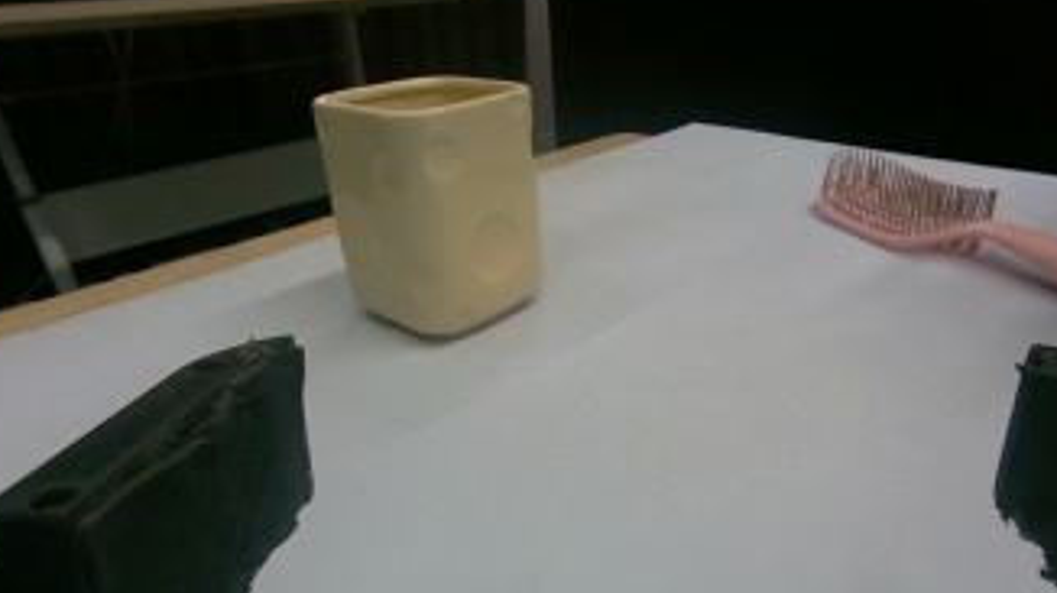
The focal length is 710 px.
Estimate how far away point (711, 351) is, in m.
0.33
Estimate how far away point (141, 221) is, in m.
1.57
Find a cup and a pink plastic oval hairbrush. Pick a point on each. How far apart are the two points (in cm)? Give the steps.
Cup: at (432, 176), depth ≈ 30.0 cm
Pink plastic oval hairbrush: at (909, 212), depth ≈ 45.5 cm
Offset across the image ≈ 27.5 cm
Depth offset = 45.5 − 30.0 = 15.5 cm
Straight-line distance = √(offset across the image² + depth offset²) = √(27.5² + 15.5²) = 31.6 cm
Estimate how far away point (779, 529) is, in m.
0.23
